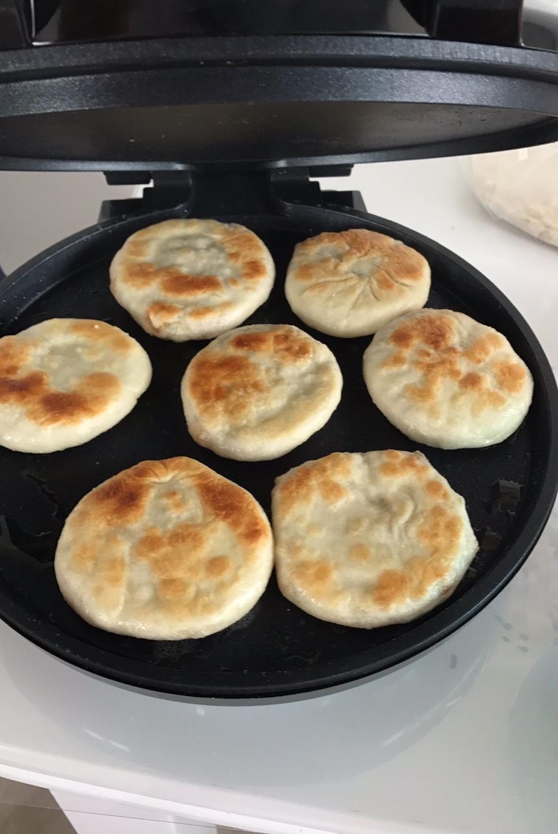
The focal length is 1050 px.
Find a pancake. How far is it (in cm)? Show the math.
Position in the image: (164, 551)
Edges: (54, 565), (271, 539)
Apparent size = √((271 - 54)² + (565 - 539)²) = 219 px
True size ≈ 10.3 cm
Distance = focal length × true size / apparent size = 1050 × 10.3 / 219 = 49.4 cm
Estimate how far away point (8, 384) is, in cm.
55.8
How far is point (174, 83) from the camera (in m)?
0.453
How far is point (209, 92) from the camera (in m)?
0.454
